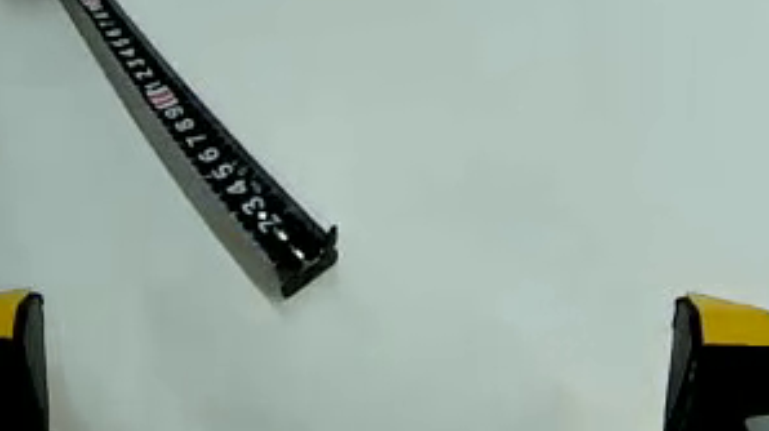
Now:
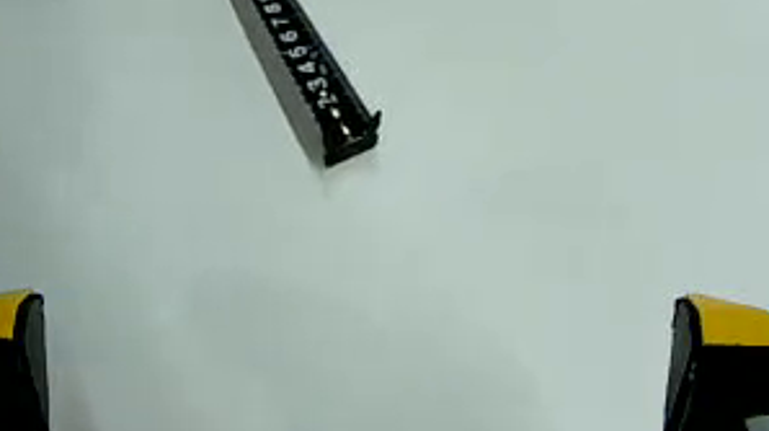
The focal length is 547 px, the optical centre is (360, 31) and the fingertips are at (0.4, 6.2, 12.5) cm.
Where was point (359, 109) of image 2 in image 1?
[309, 226]
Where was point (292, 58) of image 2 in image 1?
[218, 179]
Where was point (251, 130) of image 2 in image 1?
[184, 259]
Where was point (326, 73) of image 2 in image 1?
[261, 191]
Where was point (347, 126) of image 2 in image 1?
[299, 248]
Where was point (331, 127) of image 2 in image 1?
[281, 253]
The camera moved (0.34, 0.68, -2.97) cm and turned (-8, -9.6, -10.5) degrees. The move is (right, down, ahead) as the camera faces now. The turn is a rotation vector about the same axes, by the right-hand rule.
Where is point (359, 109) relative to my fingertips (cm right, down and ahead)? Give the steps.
Same point in image 1: (309, 226)
Lens distortion: too large to triangulate
Depth: about 21.9 cm
Right of the camera = (x - centre x) * depth / focal length = (359 - 360) * 21.9 / 547 = 0.0 cm
Down from the camera = (y - centre y) * depth / focal length = (109 - 31) * 21.9 / 547 = 3.1 cm
From the fingertips = (right, down, depth) - fingertips = (0.0, 3.1, 21.9) - (0.4, 6.2, 12.5) = (-0.4, -3.1, 9.4) cm
Between the fingers? no
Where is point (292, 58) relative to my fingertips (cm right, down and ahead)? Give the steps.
Same point in image 1: (218, 179)
Lens distortion: too large to triangulate
Depth: about 24.0 cm
Right of the camera = (x - centre x) * depth / focal length = (292 - 360) * 24.0 / 547 = -3.0 cm
Down from the camera = (y - centre y) * depth / focal length = (58 - 31) * 24.0 / 547 = 1.2 cm
From the fingertips = (right, down, depth) - fingertips = (-3.0, 1.2, 24.0) - (0.4, 6.2, 12.5) = (-3.4, -5.0, 11.5) cm
Between the fingers? no
